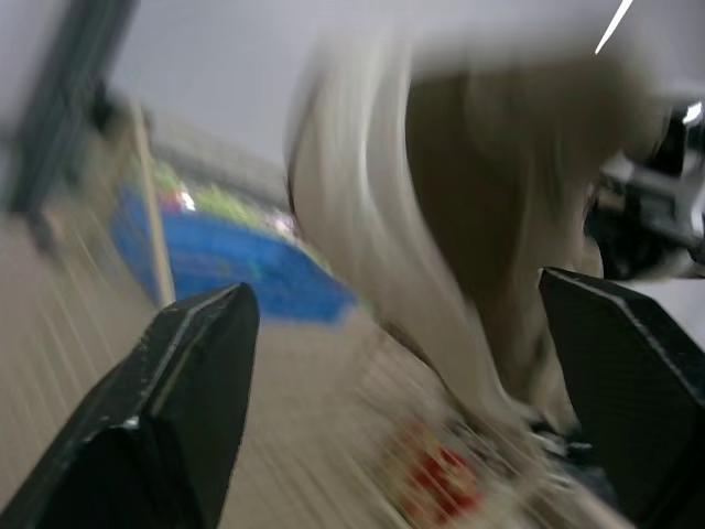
distance from camera to point (183, 496)? No need to be exact.

Approx. 6 cm.

distance from camera to point (615, 313)? No need to be exact.

Approx. 7 cm.

distance from camera to point (152, 373)? No need to be exact.

Approx. 6 cm.

distance from camera to point (131, 367)? No need to be exact.

Approx. 6 cm.

distance from camera to point (132, 366)? No need to be exact.

Approx. 6 cm.

distance from camera to point (570, 305)? No need to be exact.

Approx. 9 cm.

Camera-to-point (154, 365) range? No need to be exact.

Approx. 6 cm.

